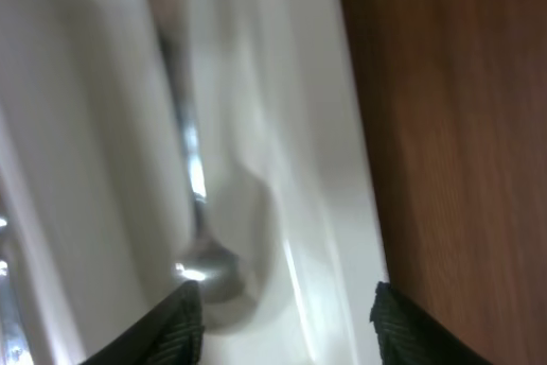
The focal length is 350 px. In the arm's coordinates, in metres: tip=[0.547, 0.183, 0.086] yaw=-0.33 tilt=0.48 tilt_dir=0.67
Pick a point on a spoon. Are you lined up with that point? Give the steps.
Spoon: pixel (210, 264)
Going straight down, the gripper lands at: (242, 236)
Offset right in the image ≈ -0.015 m
Offset up in the image ≈ -0.014 m
Image right, in the arm's axes = (cos(yaw), sin(yaw)) = (cos(-0.33), sin(-0.33)) = (0.946, -0.324)
Image up, in the arm's axes = (-sin(yaw), cos(yaw)) = (0.324, 0.946)
Move = offset right × image right + offset up × image up = -0.015 × (0.946, -0.324) + (-0.014) × (0.324, 0.946) = (-0.019, -0.008) m
New position = tip + move = (0.547, 0.183) + (-0.019, -0.008) = (0.528, 0.175) m
Length of the move = √((-0.019)² + (-0.008)²) = 0.021 m
Lined up (within 0.02 m)? 0.021 ≥ 0.02, so no
